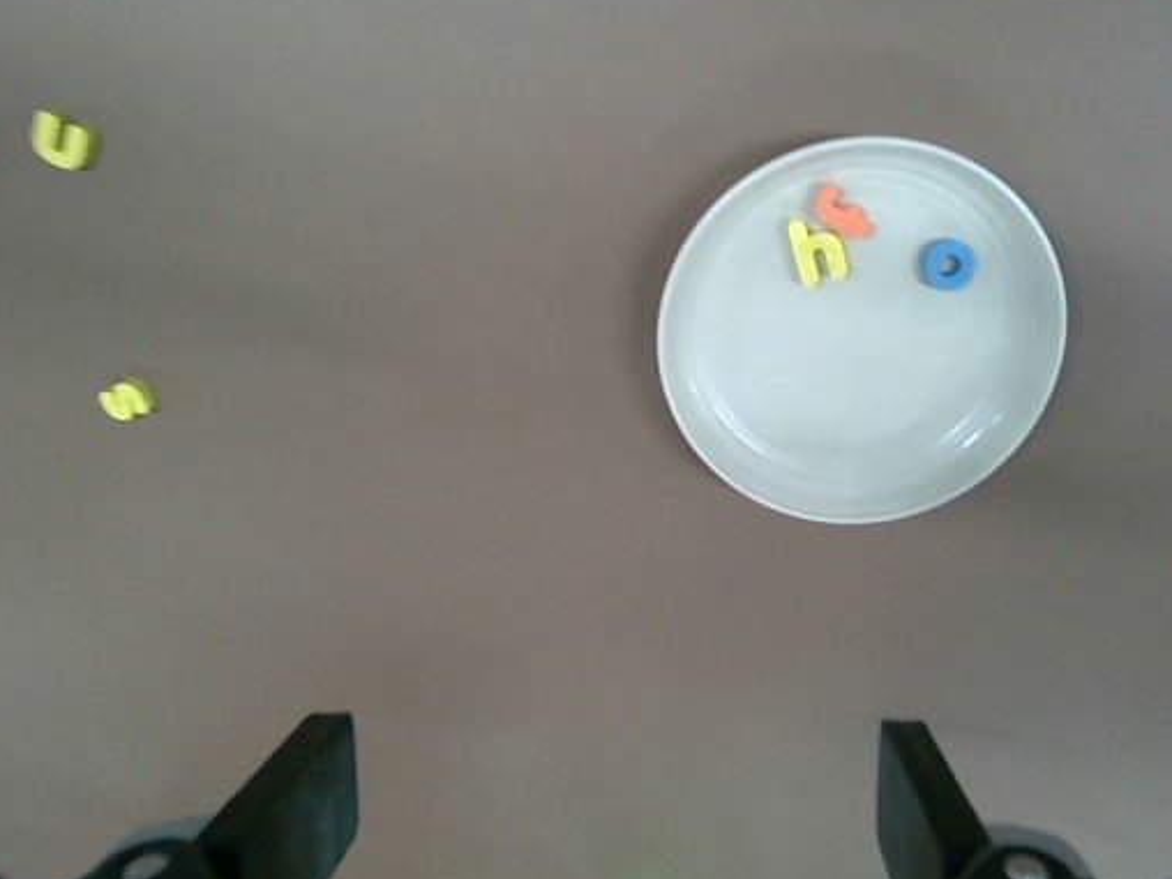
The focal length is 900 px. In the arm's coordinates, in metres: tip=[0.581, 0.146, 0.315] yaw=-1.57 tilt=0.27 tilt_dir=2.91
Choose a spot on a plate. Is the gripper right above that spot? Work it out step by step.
Plate: pixel (864, 411)
Where the gripper would land: (694, 311)
Gap right in the picture ≈ 0.089 m
Gap up in the picture ≈ -0.057 m
Picture right, in the arm's axes = (cos(yaw), sin(yaw)) = (cos(-1.57), sin(-1.57)) = (0.001, -1.000)
Picture up, in the arm's axes = (-sin(yaw), cos(yaw)) = (1.000, 0.001)
Move = gap right × picture right + gap up × picture up = 0.089 × (0.001, -1.000) + (-0.057) × (1.000, 0.001) = (-0.057, -0.089) m
New position = tip + move = (0.581, 0.146) + (-0.057, -0.089) = (0.524, 0.057) m
Distance to move = √((-0.057)² + (-0.089)²) = 0.106 m
Lined up (within 0.02 m)? 0.106 ≥ 0.02, so no
